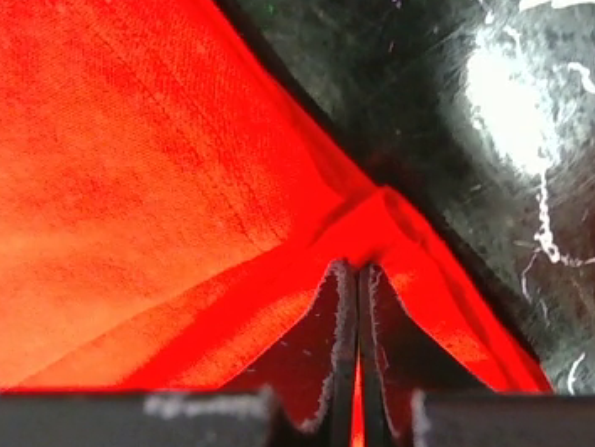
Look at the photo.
1. What's the range from the camera to point (184, 199)? Use centimetres.
16.1cm
2. Camera-to-point (215, 320) range? Use centimetres.
17.5cm
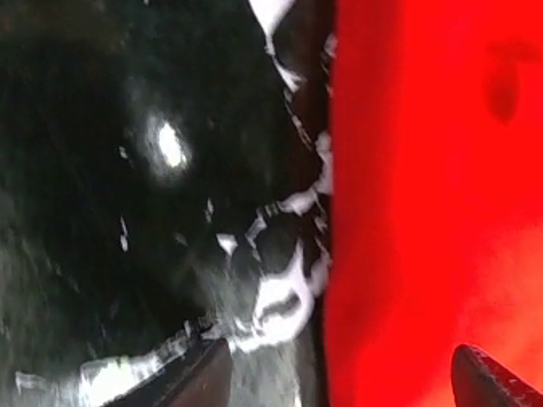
3. What's the range from the camera to point (484, 390)? Use centimetres.
11.5cm
4. Camera-to-point (472, 300) range? Use centimetres.
15.5cm
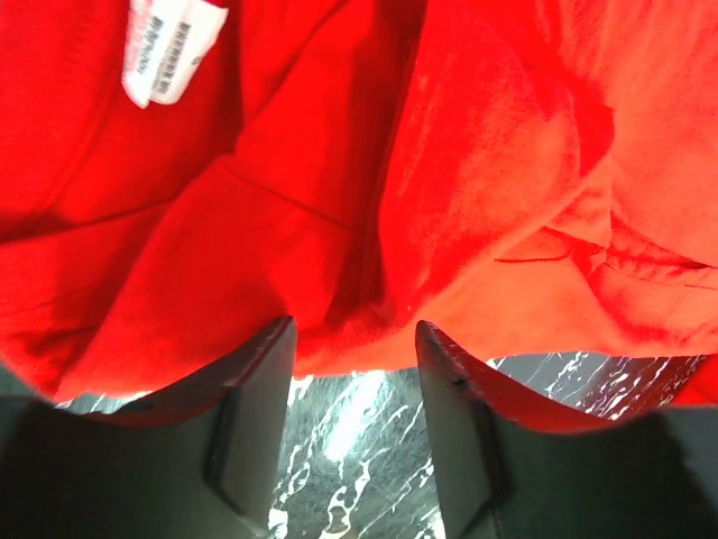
5. What's the range from the camera to point (454, 446)? Use centimetres.
9.3cm
6. Camera-to-point (477, 334) range? Use centimetres.
21.8cm
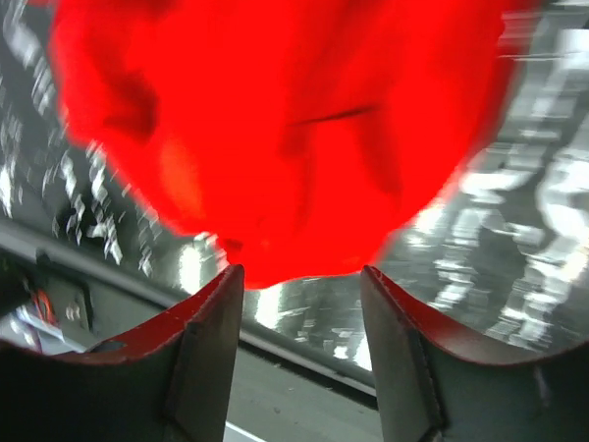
7. What's the range from the camera to point (415, 314)? Use centimetres.
9.5cm
8. Camera-to-point (327, 12) range? Use centimetres.
20.6cm
